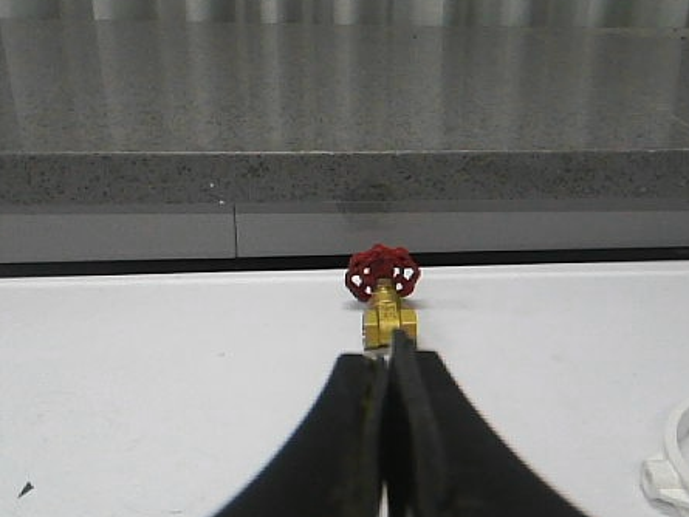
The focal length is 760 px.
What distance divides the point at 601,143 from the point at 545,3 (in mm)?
605

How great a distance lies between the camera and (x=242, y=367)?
47.5cm

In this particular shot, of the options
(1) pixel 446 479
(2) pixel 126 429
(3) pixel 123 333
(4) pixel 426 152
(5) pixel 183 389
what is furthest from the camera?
(4) pixel 426 152

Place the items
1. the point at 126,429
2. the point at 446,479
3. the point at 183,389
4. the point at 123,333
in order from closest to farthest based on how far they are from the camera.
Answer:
the point at 446,479 < the point at 126,429 < the point at 183,389 < the point at 123,333

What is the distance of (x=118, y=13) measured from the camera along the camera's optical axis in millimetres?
1062

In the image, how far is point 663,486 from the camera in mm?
357

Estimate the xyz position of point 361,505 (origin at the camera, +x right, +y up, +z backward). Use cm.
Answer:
(0.2, -2.4, -7.7)

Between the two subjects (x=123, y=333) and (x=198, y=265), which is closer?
(x=123, y=333)

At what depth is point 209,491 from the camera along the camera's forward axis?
0.38 metres

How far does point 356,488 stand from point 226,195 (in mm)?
498

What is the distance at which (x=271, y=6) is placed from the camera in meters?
1.04

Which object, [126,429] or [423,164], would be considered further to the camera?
[423,164]

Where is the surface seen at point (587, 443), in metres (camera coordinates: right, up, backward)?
(0.130, -0.098, -0.404)

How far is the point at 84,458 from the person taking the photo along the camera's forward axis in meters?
0.40

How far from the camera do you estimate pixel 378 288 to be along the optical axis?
50.6cm

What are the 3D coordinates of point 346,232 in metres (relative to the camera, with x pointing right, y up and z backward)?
(0.001, 0.020, -0.591)

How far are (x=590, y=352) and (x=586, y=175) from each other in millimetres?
145

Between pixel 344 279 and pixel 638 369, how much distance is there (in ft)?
0.72

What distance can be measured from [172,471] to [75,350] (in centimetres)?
14.1

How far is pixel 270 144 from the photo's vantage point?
0.57 metres

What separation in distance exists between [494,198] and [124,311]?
28.0cm

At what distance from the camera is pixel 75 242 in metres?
0.59

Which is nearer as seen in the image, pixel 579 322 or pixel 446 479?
pixel 446 479
